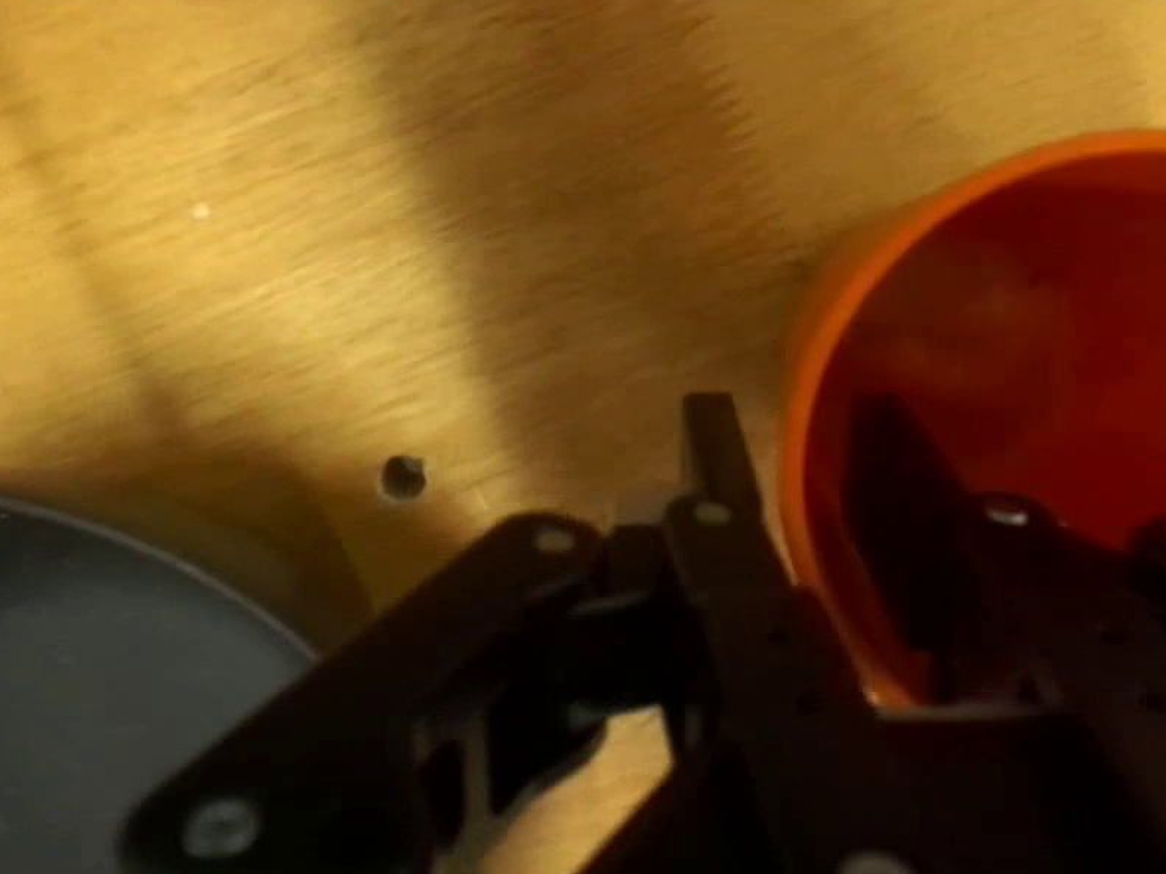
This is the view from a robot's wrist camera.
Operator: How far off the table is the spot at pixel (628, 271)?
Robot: ~0.0 cm.
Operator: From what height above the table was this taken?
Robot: ~20.7 cm.
